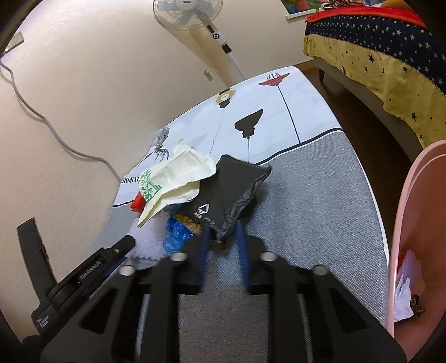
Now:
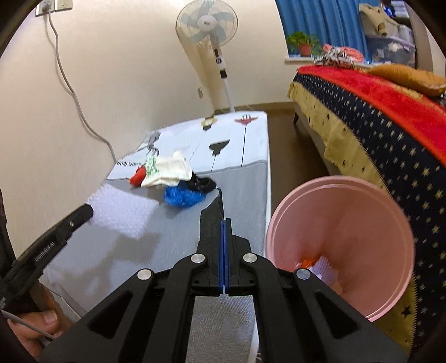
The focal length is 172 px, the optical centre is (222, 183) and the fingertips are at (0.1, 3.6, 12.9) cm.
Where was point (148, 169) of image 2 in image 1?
[143, 191]
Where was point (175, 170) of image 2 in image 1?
[184, 172]
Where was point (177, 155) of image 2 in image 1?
[180, 148]
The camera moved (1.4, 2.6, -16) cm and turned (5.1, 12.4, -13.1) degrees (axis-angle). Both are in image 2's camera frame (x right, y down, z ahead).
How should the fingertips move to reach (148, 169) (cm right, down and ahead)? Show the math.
Same point in image 1: (143, 191)
Lens distortion: small
Without the rotation = (143, 191) rotated by (-5.1, -12.4, 13.1) degrees = (90, 183)
Shift in x = 90 - 148 = -58 px
Pixels from centre = 90 - 222 = -132 px
Depth = (focal length * move right - pixels from centre * move ahead) / shift = (172 * 1.4 - (-132) * (-16)) / (-58) = (240.8 - 2112) / (-58) = -1871.2 / (-58) = 32.3 cm
Right of the camera: about -14.9 cm
Down from the camera: about -2.7 cm
Offset = (right, down, depth) - fingertips = (-14.9, -2.7, 32.3) - (0.1, 3.6, 12.9) = (-15.0, -6.3, 19.4) cm
If I closed now, would that point be between the fingertips? no
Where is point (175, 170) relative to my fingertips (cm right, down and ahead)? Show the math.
Same point in image 1: (184, 172)
Lens distortion: small
Without the rotation = (184, 172) rotated by (-5.1, -12.4, 13.1) degrees = (145, 174)
Shift in x = 145 - 175 = -30 px
Pixels from centre = 145 - 222 = -77 px
Depth = (focal length * move right - pixels from centre * move ahead) / shift = (172 * 1.4 - (-77) * (-16)) / (-30) = (240.8 - 1232) / (-30) = -991.2 / (-30) = 33.0 cm
Right of the camera: about -9.4 cm
Down from the camera: about -2.5 cm
Offset = (right, down, depth) - fingertips = (-9.4, -2.5, 33.0) - (0.1, 3.6, 12.9) = (-9.5, -6.1, 20.1) cm
If I closed now, would that point be between the fingertips? no
